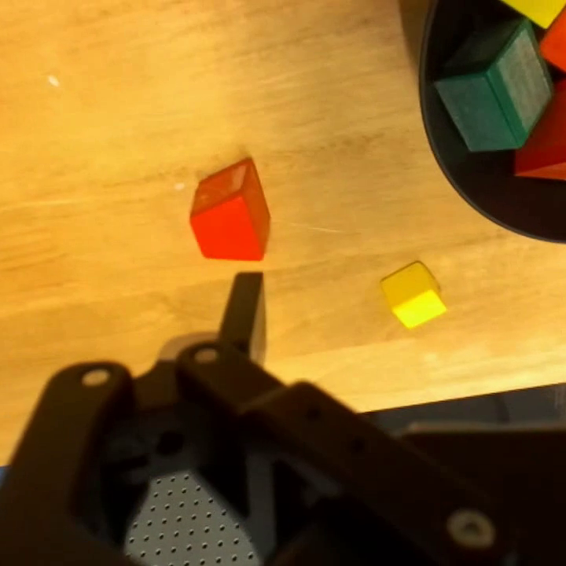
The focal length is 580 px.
A gripper closing on the small yellow cube at (x=413, y=295) needs an opening of about 3.1 centimeters.
